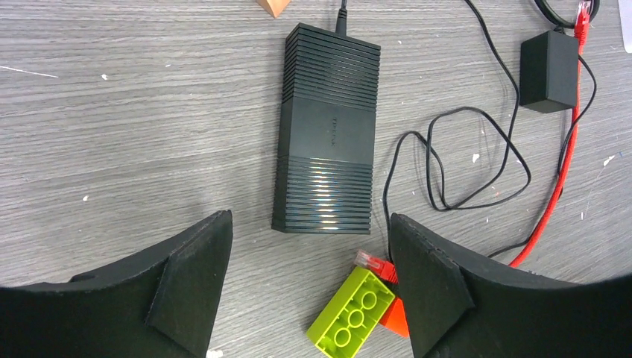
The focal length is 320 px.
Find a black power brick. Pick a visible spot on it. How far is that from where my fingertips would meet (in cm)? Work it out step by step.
Where the fingertips would meet: pixel (310, 219), depth: about 14.9 cm
Black power brick: pixel (332, 61), depth: about 22.1 cm
Ahead = object depth - fingertip depth = 22.1 - 14.9 = 7.2 cm
Right of the fingertips: about 1.4 cm
Down from the fingertips: about -10.0 cm
Total distance = sqrt(ahead^2 + right^2 + down^2) = sqrt(7.2^2 + 1.4^2 + (-10.0)^2) = 12.4 cm
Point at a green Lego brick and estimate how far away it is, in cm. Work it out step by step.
Location: (338, 332)
Edges: (331, 300), (371, 330)
Apparent size = sqrt((371 - 331)^2 + (330 - 300)^2) = 50 px
Physical size: about 3.7 cm
Distance = focal length * physical size / apparent size = 320 * 3.7 / 50 = 23.7 cm
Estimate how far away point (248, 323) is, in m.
0.220
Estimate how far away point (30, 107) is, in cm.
17.6
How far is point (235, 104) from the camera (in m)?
0.220
